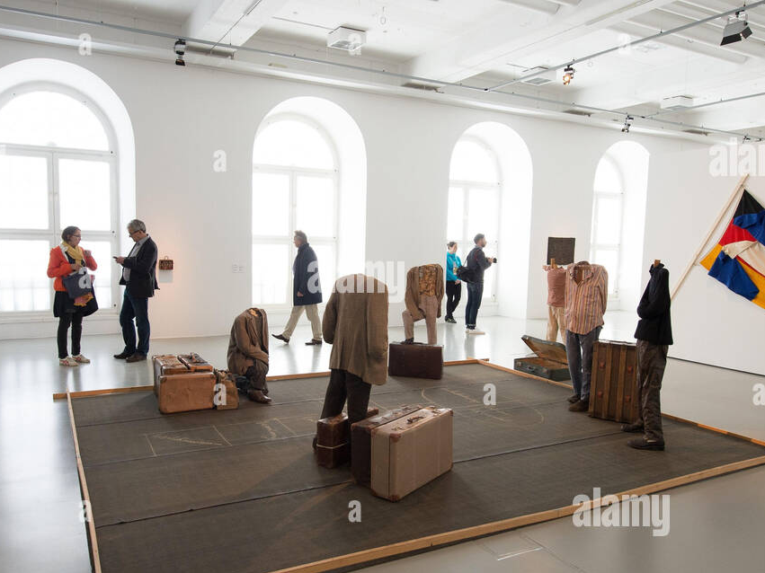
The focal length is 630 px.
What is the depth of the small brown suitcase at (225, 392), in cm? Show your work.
Endpoints: (226, 370), (223, 409)
Actual size ~ 36.6 cm
Size in pixels = sqrt((226 - 223)**2 + (409 - 370)**2) = 39 px
Distance from the camera = focal length * actual size / size in pixels = 630 * 36.6 / 39 = 591.2 cm
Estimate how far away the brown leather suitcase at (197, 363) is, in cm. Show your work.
Endpoints: (177, 355), (212, 371)
Actual size ~ 37.5 cm
Size in pixels = sqrt((212 - 177)**2 + (371 - 355)**2) = 38 px
Distance from the camera = focal length * actual size / size in pixels = 630 * 37.5 / 38 = 621.7 cm
